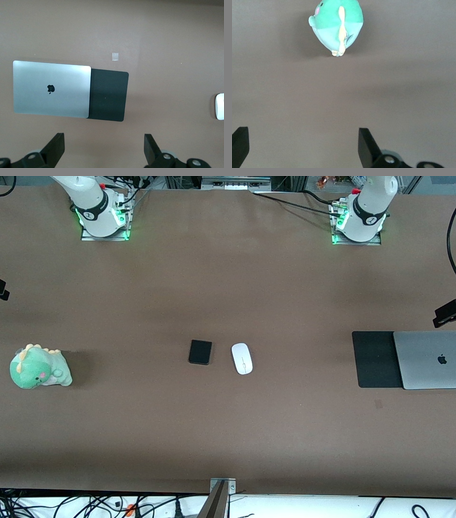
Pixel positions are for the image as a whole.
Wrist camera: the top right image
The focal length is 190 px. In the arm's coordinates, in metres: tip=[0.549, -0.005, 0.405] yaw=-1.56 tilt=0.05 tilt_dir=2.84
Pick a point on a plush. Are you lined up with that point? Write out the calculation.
Plush: at (338, 21)
Where the gripper would land: (314, 62)
Offset right in the picture ≈ 0.051 m
Offset up in the picture ≈ 0.108 m
Picture right, in the arm's axes = (cos(yaw), sin(yaw)) = (cos(-1.56), sin(-1.56)) = (0.011, -1.000)
Picture up, in the arm's axes = (-sin(yaw), cos(yaw)) = (1.000, 0.011)
Move = offset right × picture right + offset up × picture up = 0.051 × (0.011, -1.000) + 0.108 × (1.000, 0.011) = (0.109, -0.050) m
Goal = tip + move = (0.549, -0.005) + (0.109, -0.050) = (0.658, -0.055) m
Length of the move = √(0.109² + (-0.050)²) = 0.120 m
Lined up (within 0.02 m)? 0.120 ≥ 0.02, so no
